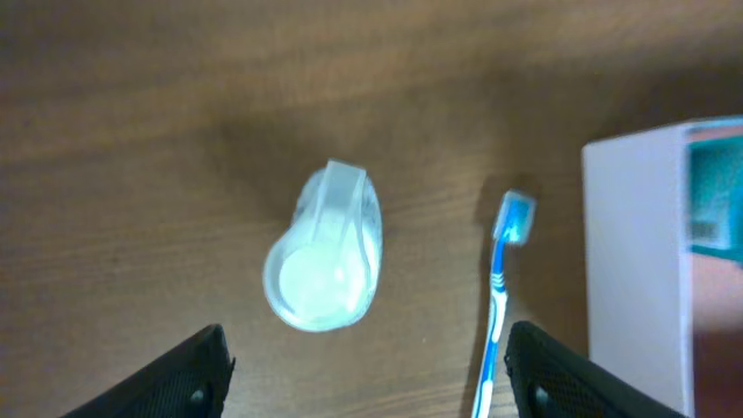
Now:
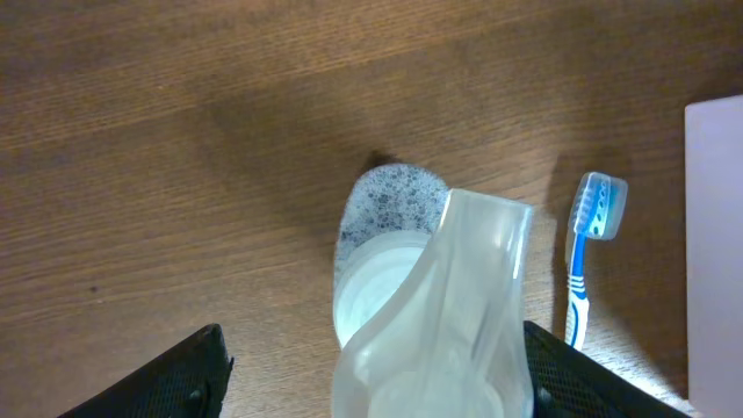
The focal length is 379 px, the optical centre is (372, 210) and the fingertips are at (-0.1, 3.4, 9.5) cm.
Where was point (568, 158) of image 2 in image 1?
[493, 180]
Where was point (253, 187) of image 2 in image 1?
[247, 189]
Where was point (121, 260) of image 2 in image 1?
[139, 239]
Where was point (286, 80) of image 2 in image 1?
[279, 109]
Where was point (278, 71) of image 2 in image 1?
[273, 102]
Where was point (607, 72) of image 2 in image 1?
[524, 118]
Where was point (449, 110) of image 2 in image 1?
[402, 139]
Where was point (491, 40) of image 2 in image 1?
[436, 88]
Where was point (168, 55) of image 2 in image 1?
[192, 85]
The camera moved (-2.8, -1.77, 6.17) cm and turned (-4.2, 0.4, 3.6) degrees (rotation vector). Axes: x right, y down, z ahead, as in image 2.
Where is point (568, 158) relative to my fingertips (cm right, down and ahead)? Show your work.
In image 1: (493, 180)
Lens distortion: small
Without the rotation = (493, 180) rotated by (4.2, -0.4, -3.6) degrees = (488, 144)
Shift in x = 488 − 568 = -80 px
Pixels from centre = 488 − 372 = 116 px
Depth = (focal length × move right − pixels from centre × move ahead) / shift = (379 × (-2.8) − 116 × 6.17) / (-80) = (-1061.2 − 715.72) / (-80) = -1776.92 / (-80) = 22.2 cm
Right of the camera = (x − centre x) × depth / focal length = (568 − 372) × 22.2 / 379 = 11.5 cm
Down from the camera = (y − centre y) × depth / focal length = (158 − 210) × 22.2 / 379 = -3.0 cm
From the fingertips = (right, down, depth) − fingertips = (11.5, -3.0, 22.2) − (-0.1, 3.4, 9.5) = (11.6, -6.4, 12.7) cm
Between the fingers? no
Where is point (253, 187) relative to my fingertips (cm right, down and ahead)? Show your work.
In image 1: (247, 189)
Lens distortion: small
Without the rotation = (247, 189) rotated by (4.2, -0.4, -3.6) degrees = (241, 169)
Shift in y = 169 − 187 = -18 px
Pixels from centre = 169 − 210 = -41 px
Depth = (focal length × move down − pixels from centre × move ahead) / shift = (379 × (-1.77) − (-41) × 6.17) / (-18) = (-670.83 − (-252.97)) / (-18) = -417.86 / (-18) = 23.2 cm
Right of the camera = (x − centre x) × depth / focal length = (253 − 372) × 23.2 / 379 = -7.3 cm
Down from the camera = (y − centre y) × depth / focal length = (187 − 210) × 23.2 / 379 = -1.4 cm
From the fingertips = (right, down, depth) − fingertips = (-7.3, -1.4, 23.2) − (-0.1, 3.4, 9.5) = (-7.2, -4.8, 13.7) cm
Between the fingers? no
